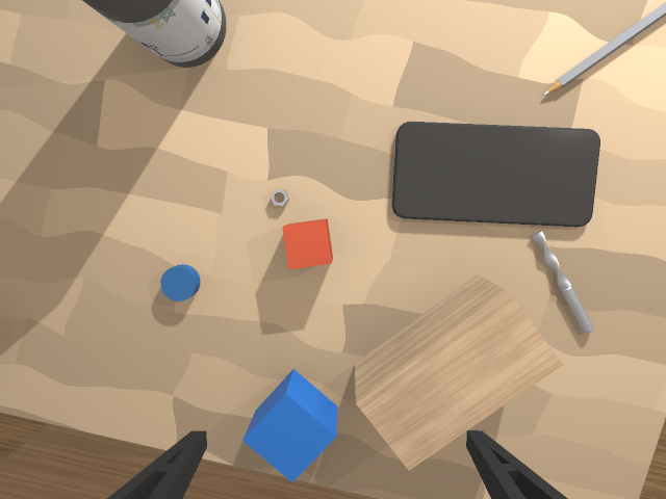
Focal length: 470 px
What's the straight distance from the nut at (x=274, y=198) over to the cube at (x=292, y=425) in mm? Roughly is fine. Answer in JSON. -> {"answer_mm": 176}
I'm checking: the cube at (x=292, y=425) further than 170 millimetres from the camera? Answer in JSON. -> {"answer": true}
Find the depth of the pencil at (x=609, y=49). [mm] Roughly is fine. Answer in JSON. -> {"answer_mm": 353}
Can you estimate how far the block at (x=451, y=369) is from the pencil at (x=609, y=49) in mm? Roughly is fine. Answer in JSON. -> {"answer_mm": 268}
